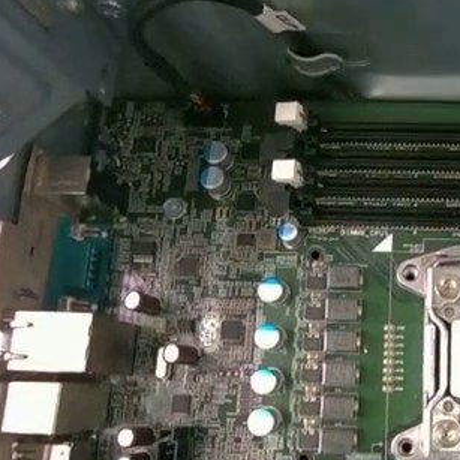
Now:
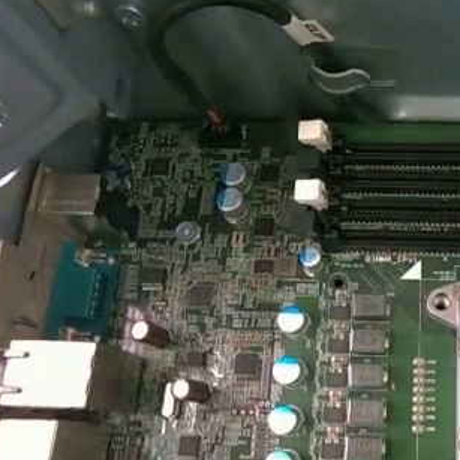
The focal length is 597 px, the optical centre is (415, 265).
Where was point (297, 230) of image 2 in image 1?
[274, 207]
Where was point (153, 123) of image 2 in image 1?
[139, 102]
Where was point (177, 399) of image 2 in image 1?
[168, 362]
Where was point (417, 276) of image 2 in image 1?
[388, 248]
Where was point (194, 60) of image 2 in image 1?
[174, 46]
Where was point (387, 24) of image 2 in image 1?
[355, 13]
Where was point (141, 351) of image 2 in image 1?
[135, 319]
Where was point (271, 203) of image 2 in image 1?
[252, 179]
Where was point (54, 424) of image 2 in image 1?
[58, 386]
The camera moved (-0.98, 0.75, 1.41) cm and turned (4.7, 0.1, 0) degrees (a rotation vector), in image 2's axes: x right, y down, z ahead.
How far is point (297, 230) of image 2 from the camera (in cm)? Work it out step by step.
Same point in image 1: (274, 207)
Lens distortion: small
Without the rotation = (274, 207) rotated by (-4.7, -0.1, 0) degrees = (274, 256)
Disparity in y = 256 - 230 = 26 px
Pixels from centre = 256 - 265 = -9 px
Depth = (focal length × move down - pixels from centre × move ahead) / disparity = (597 × 0.75 - (-9) × 1.41) / 26 = (447.75 - (-12.69)) / 26 = 460.44 / 26 = 17.7 cm
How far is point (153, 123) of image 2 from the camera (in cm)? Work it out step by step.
Same point in image 1: (139, 102)
Lens distortion: small
Without the rotation = (139, 102) rotated by (-4.7, -0.1, 0) degrees = (143, 153)
Disparity in y = 153 - 123 = 30 px
Pixels from centre = 153 - 265 = -112 px
Depth = (focal length × move down - pixels from centre × move ahead) / disparity = (597 × 0.75 - (-112) × 1.41) / 30 = (447.75 - (-157.92)) / 30 = 605.67 / 30 = 20.2 cm
